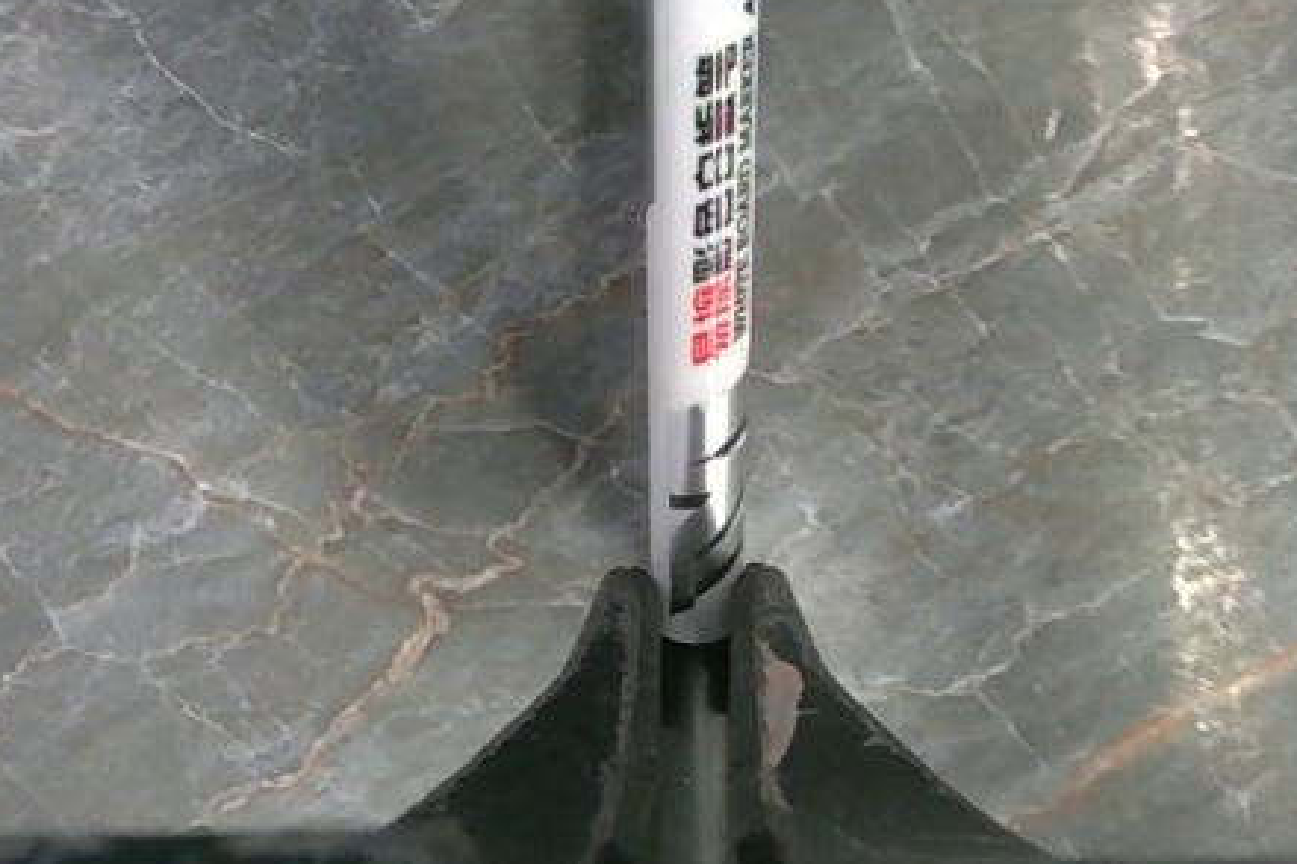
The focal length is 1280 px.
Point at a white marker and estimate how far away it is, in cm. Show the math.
Pixel: (703, 246)
Edge pixels: (652, 185), (756, 185)
Span in the image = 756 − 652 = 104 px
Actual span ≈ 1.0 cm
Distance = focal length × actual span / span in the image = 1280 × 1.0 / 104 = 12.3 cm
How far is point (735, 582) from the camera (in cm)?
14.0
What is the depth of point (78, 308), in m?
0.14
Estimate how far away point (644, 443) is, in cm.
15.3
